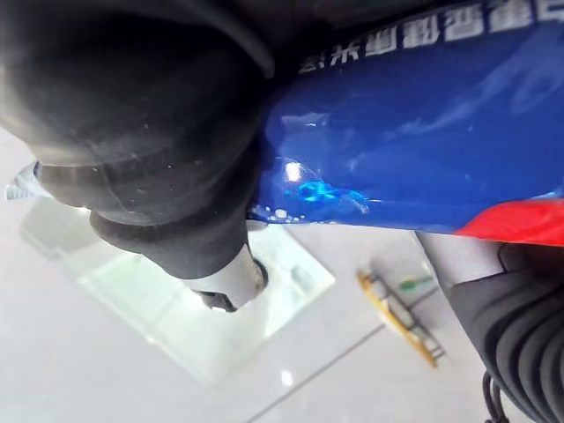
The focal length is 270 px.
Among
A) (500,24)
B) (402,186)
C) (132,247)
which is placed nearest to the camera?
(500,24)

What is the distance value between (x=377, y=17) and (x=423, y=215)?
5.2cm

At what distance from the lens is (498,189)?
60 millimetres

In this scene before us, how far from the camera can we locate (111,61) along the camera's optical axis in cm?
5.5

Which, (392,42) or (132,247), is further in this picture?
(132,247)

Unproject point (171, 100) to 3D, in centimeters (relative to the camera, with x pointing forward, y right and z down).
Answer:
(5.6, -2.1, -2.5)

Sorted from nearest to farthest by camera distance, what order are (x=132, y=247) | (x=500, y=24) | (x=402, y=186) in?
1. (x=500, y=24)
2. (x=402, y=186)
3. (x=132, y=247)

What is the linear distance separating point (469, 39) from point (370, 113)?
0.070ft

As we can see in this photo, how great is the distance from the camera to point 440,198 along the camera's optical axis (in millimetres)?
67

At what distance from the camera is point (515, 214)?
62 mm

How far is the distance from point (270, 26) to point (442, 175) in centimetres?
6.0

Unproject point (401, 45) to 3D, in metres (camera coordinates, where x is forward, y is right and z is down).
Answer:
(0.056, 0.027, -0.037)

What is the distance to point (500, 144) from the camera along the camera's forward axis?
0.181ft

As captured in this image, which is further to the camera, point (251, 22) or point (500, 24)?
point (251, 22)

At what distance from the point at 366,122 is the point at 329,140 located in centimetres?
1.0

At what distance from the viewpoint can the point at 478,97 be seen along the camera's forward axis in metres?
0.053

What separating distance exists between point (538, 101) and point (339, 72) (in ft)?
0.128

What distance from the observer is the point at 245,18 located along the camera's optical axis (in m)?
0.067

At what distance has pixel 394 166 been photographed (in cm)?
6.6

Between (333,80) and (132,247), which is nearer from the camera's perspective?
(333,80)

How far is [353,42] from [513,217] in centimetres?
5.6

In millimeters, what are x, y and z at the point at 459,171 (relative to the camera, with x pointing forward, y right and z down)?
(61, 42, -12)

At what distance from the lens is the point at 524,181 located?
0.187 ft
